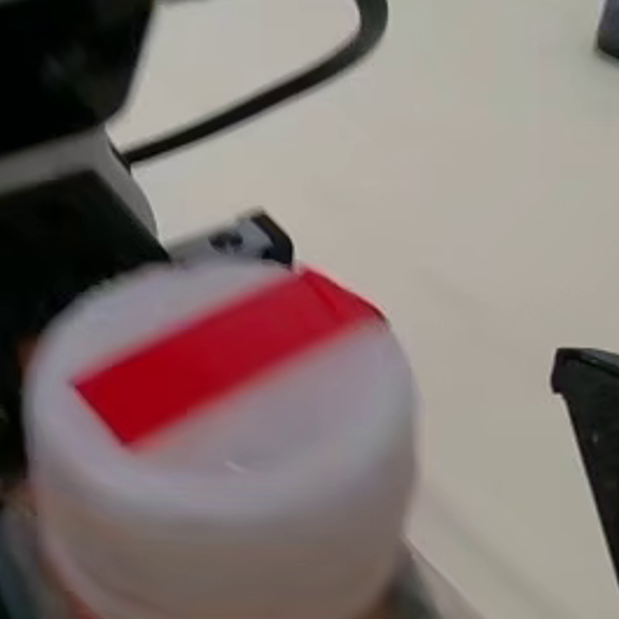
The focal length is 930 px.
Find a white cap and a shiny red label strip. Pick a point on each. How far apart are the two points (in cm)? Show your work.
White cap: at (237, 536), depth: about 8.8 cm
Shiny red label strip: at (183, 372), depth: about 9.8 cm
Gap in the image plane: about 1.6 cm
Depth gap = 9.8 - 8.8 = 1.0 cm
Straight-line distance = sqrt(gap in the image plane^2 + depth gap^2) = sqrt(1.6^2 + 1.0^2) = 1.9 cm
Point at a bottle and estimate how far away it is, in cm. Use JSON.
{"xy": [262, 407], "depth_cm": 9.6}
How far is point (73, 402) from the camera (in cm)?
9.6
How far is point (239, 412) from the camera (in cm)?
9.5
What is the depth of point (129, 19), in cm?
13.1
